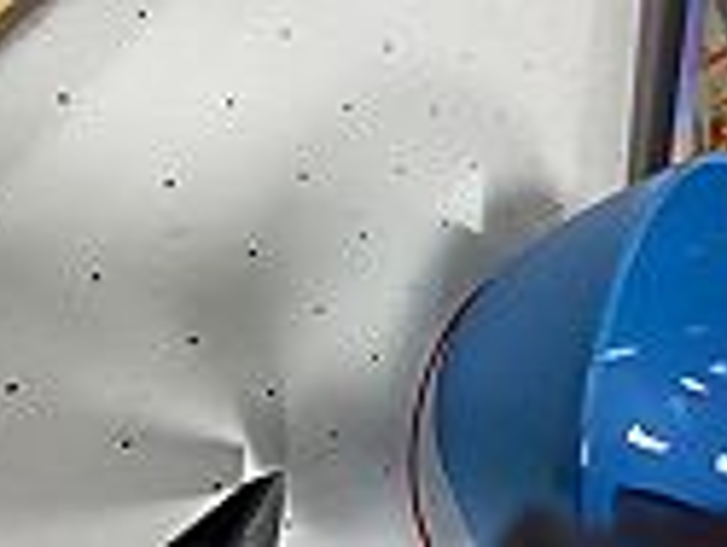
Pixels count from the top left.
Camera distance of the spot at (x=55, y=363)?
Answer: 4.2 in
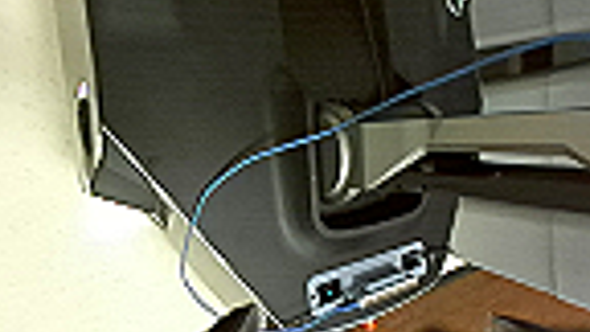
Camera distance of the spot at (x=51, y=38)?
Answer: 25.2 in
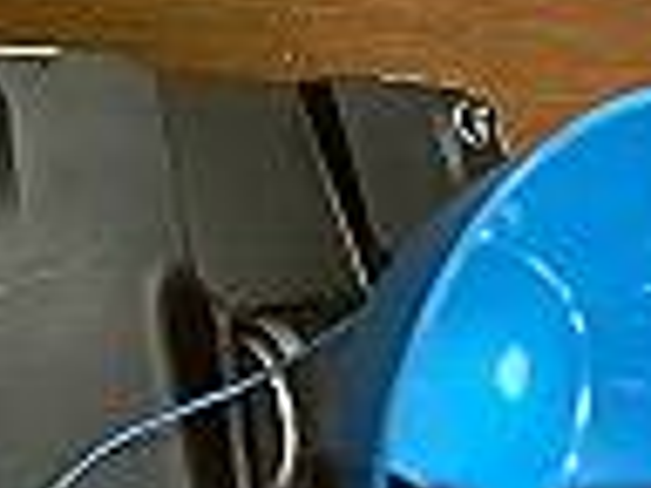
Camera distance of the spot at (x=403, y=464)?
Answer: 7.0 in
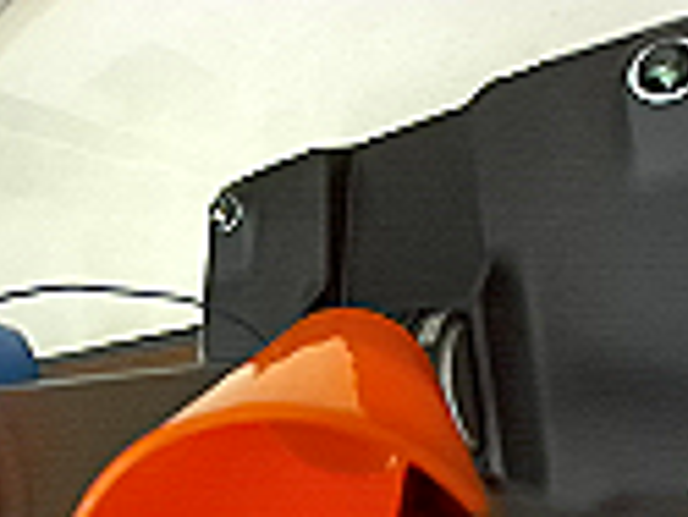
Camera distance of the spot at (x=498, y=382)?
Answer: 16.4 in
